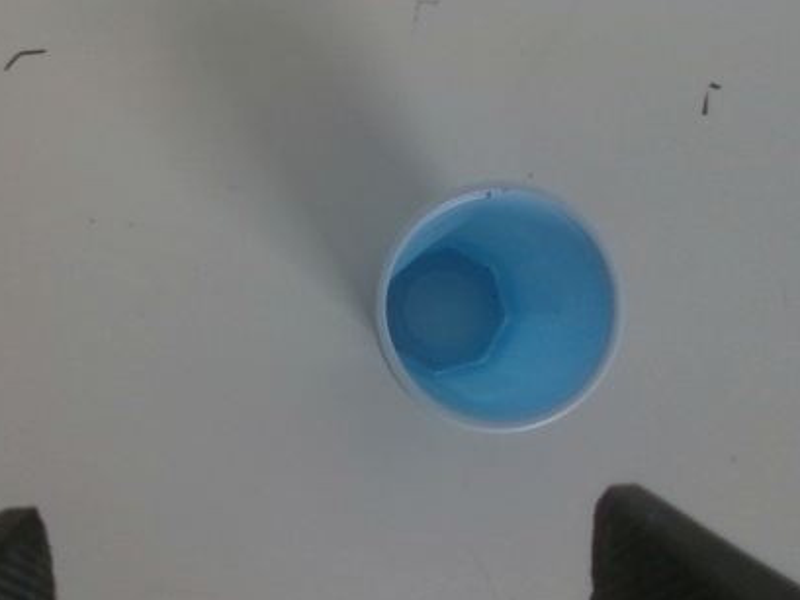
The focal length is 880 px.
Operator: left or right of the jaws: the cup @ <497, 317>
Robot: Easy: right.
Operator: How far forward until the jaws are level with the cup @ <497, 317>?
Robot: About 19.9 centimetres, forward only.
